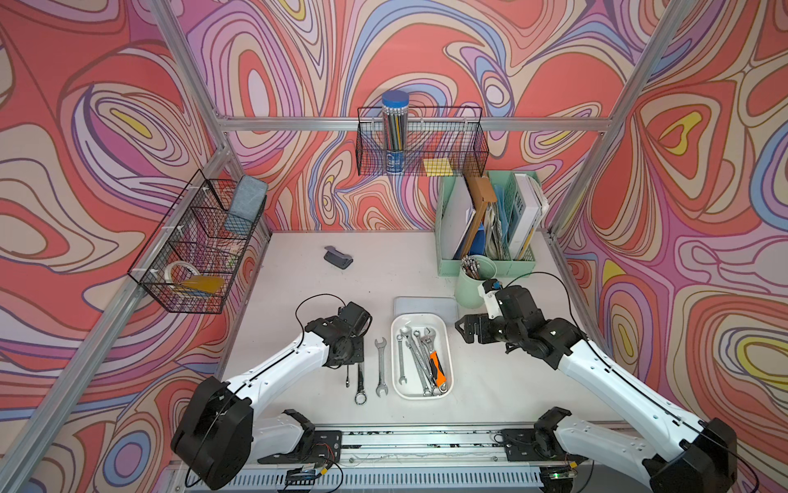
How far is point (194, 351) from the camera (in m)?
0.83
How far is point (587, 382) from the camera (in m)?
0.50
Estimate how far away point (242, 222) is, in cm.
79.2
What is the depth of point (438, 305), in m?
0.98
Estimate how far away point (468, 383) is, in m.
0.85
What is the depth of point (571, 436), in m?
0.60
